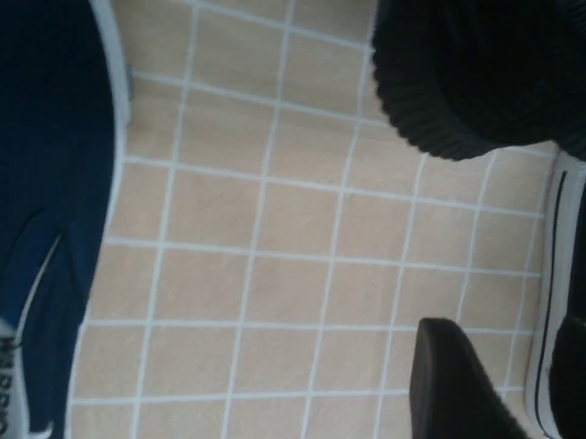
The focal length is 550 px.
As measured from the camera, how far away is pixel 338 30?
0.997 ft

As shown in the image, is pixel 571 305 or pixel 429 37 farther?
pixel 571 305

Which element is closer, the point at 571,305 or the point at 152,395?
the point at 152,395

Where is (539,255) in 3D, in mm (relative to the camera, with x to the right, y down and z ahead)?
(168, 24, 376)

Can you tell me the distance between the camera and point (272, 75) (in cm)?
29.5

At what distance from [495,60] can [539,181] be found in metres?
0.195

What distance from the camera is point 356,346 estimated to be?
334mm

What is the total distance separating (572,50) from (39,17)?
18.5cm

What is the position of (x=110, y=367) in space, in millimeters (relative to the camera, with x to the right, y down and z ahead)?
(-93, 76, 284)

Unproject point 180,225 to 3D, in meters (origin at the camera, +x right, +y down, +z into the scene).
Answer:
(-0.058, 0.003, 0.288)

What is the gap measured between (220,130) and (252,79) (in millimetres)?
32

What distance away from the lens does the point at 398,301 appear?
0.341 meters

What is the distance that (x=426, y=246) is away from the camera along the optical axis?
1.126 feet

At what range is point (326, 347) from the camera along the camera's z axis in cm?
32.7

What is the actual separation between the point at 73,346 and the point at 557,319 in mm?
287

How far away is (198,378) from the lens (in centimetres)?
30.1

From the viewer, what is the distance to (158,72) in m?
0.273

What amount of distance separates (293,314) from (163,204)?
3.83 inches

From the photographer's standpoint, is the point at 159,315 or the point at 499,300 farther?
the point at 499,300

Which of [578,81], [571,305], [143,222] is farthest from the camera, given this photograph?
[571,305]

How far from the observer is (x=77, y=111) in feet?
0.693

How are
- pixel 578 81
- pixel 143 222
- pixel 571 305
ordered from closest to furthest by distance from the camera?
pixel 578 81, pixel 143 222, pixel 571 305

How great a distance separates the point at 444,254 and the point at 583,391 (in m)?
0.249
